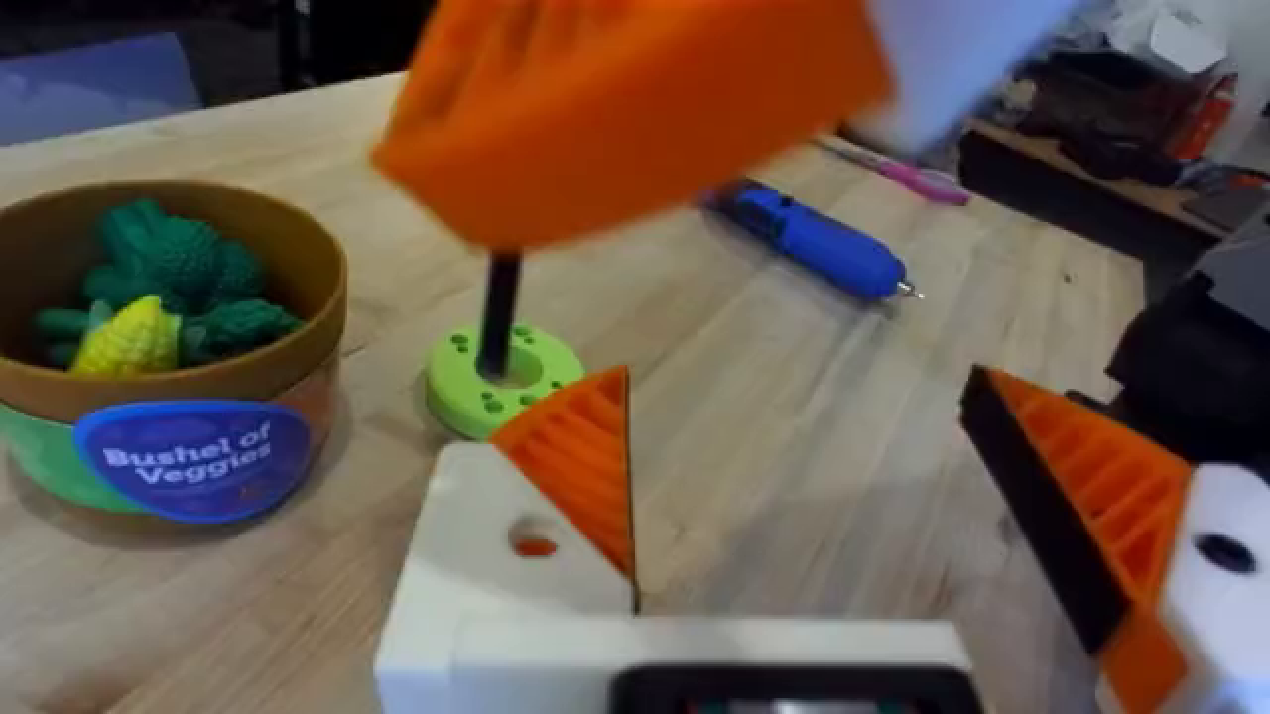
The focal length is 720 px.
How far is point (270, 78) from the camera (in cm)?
265.8
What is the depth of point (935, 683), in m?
0.080
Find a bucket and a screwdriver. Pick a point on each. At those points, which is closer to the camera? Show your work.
Bucket: at (183, 445), depth ~ 25.6 cm
Screwdriver: at (826, 246), depth ~ 59.2 cm
Comparison: 25.6 < 59.2
Answer: bucket
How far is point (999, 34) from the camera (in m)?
0.060
